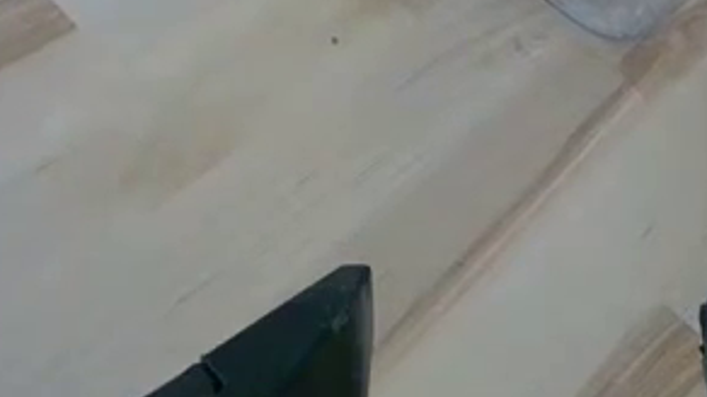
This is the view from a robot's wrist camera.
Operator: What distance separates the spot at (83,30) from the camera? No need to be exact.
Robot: 27cm
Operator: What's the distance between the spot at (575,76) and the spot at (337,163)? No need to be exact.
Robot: 10cm
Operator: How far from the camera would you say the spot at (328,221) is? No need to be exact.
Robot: 26cm
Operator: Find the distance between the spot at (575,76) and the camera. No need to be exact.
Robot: 30cm
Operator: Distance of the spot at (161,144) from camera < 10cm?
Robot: no
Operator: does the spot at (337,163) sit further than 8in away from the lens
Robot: yes
